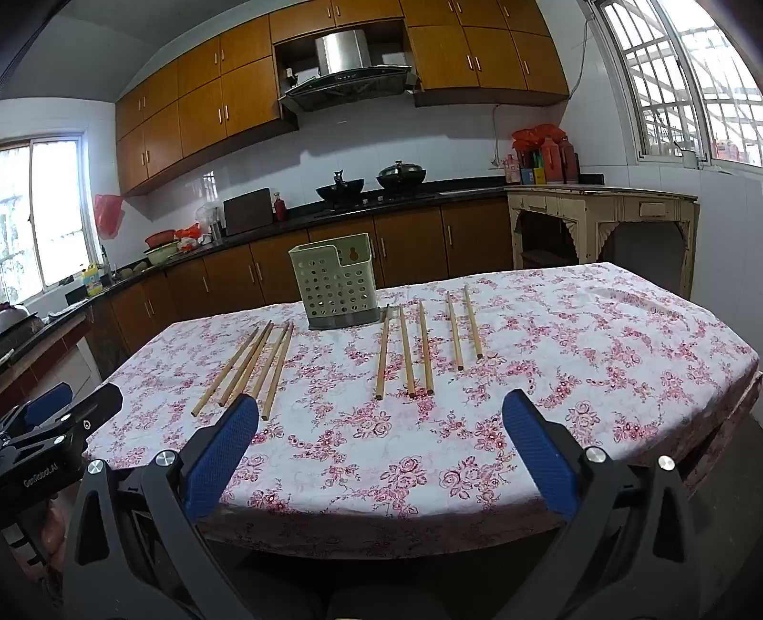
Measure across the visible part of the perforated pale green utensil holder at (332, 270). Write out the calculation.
Actual size ≈ 12.9 cm
Opposite edges: (300, 290), (373, 276)
Size in the image = √((373 − 300)² + (290 − 276)²) = 74 px
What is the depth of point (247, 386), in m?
0.38
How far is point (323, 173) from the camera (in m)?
2.02
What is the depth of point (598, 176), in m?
1.45
